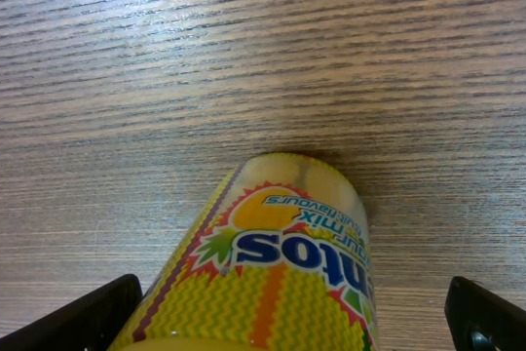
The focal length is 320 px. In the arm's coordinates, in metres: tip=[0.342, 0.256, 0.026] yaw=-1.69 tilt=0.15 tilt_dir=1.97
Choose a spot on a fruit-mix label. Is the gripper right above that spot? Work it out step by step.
Fruit-mix label: at (277, 254)
Spot straight below the gripper: (305, 218)
Offset right in the picture ≈ -0.001 m
Offset up in the picture ≈ 0.029 m (measured in the arm's xy plane; from this camera angle, the point appears below the landing spot)
Picture right, in the arm's axes = (cos(yaw), sin(yaw)) = (cos(-1.69), sin(-1.69)) = (-0.119, -0.993)
Picture up, in the arm's axes = (-sin(yaw), cos(yaw)) = (0.993, -0.119)
Move = offset right × picture right + offset up × picture up = -0.001 × (-0.119, -0.993) + 0.029 × (0.993, -0.119) = (0.029, -0.002) m
Goal = tip + move = (0.342, 0.256) + (0.029, -0.002) = (0.371, 0.254) m
Distance to move = √(0.029² + (-0.002)²) = 0.029 m
Lined up (within 0.02 m)? 0.029 ≥ 0.02, so no
